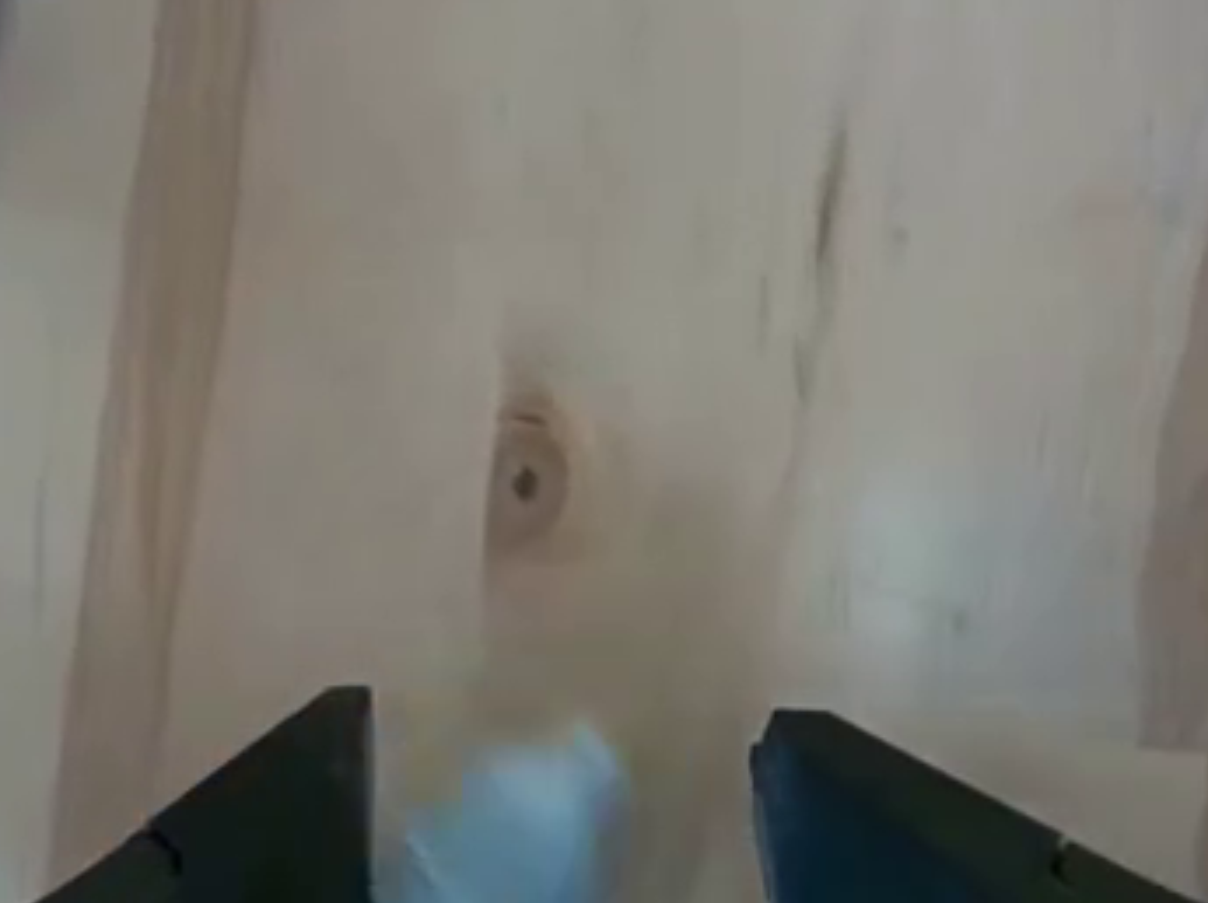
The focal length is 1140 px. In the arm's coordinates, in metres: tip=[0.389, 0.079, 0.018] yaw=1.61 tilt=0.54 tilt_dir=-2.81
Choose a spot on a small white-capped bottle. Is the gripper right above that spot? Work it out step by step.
Small white-capped bottle: at (491, 869)
Going straight down, the gripper lands at: (582, 744)
Gap right in the image ~ -0.010 m
Gap up in the image ~ -0.013 m
Image right, in the arm's axes = (cos(yaw), sin(yaw)) = (cos(1.61), sin(1.61)) = (-0.039, 0.999)
Image up, in the arm's axes = (-sin(yaw), cos(yaw)) = (-0.999, -0.039)
Move = gap right * image right + gap up * image up = -0.010 * (-0.039, 0.999) + (-0.013) * (-0.999, -0.039) = (0.013, -0.009) m
Goal = tip + move = (0.389, 0.079) + (0.013, -0.009) = (0.402, 0.070) m
Distance to move = sqrt(0.013**2 + (-0.009)**2) = 0.016 m
Lined up (within 0.02 m)? 0.016 < 0.02, so yes
